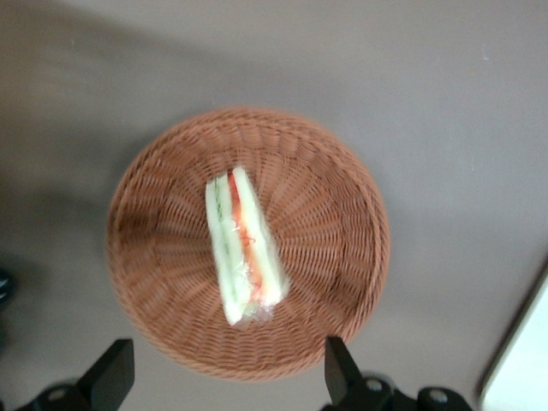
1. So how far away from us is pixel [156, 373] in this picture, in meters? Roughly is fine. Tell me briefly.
The distance from the camera to pixel [156, 373] is 0.42 m.
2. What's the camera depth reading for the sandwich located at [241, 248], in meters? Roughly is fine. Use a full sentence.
The sandwich located at [241, 248] lies at roughly 0.29 m from the camera.
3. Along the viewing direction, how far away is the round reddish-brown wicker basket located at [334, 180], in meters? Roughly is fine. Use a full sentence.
From where the picture was taken, the round reddish-brown wicker basket located at [334, 180] is about 0.35 m away.
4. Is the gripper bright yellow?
No, the gripper is black.
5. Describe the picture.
A wrapped sandwich lies in a woven brown basket on a grey surface, with black gripper fingers at the bottom edge and a pale object at the lower right.
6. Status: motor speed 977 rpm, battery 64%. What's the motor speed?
977 rpm
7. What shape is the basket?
The basket is round.
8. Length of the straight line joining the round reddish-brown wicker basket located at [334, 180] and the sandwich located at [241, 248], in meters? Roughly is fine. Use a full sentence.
The distance of the round reddish-brown wicker basket located at [334, 180] from the sandwich located at [241, 248] is about 0.13 m.
